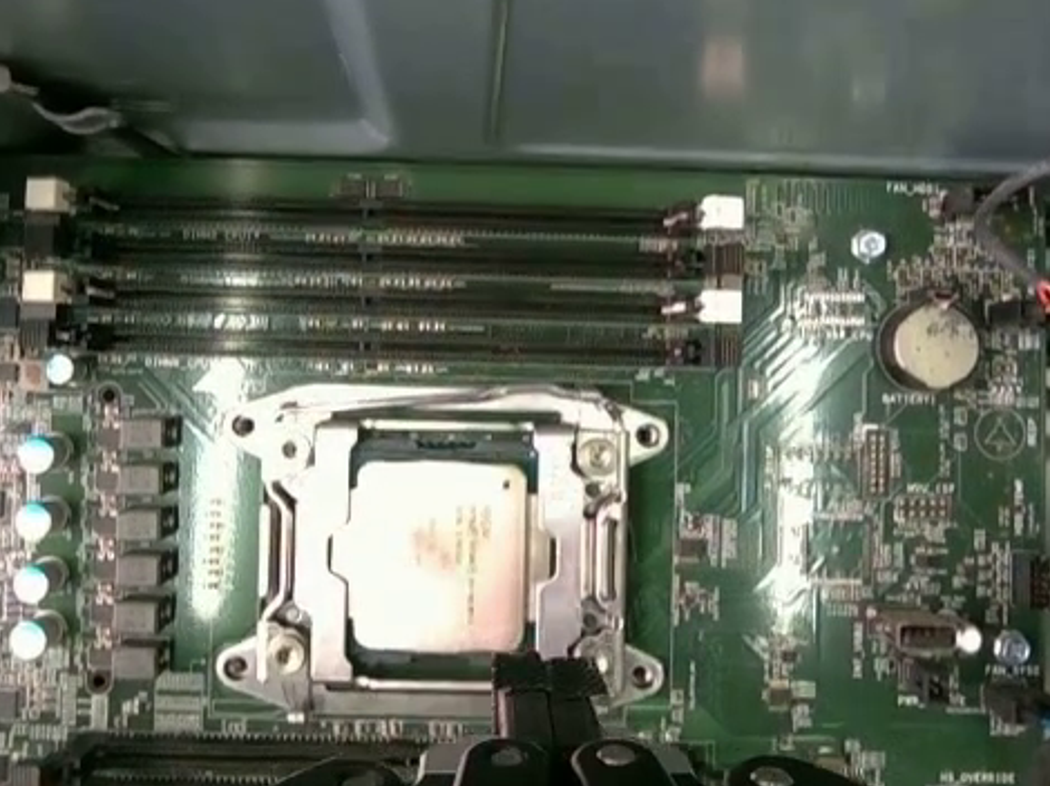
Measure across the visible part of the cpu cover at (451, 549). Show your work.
Actual size ~ 8.2 cm
Edges: (266, 547), (625, 551)
Size in pixels = sqrt((625 - 266)**2 + (551 - 547)**2) = 359 px
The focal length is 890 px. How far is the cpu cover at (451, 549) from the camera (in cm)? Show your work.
Depth = focal length * actual size / size in pixels = 890 * 8.2 / 359 = 20.3 cm
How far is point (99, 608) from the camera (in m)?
0.203
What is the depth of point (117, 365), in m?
0.206
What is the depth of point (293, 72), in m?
0.167
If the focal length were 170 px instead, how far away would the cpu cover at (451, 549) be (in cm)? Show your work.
Depth = focal length * actual size / size in pixels = 170 * 8.2 / 359 = 3.9 cm
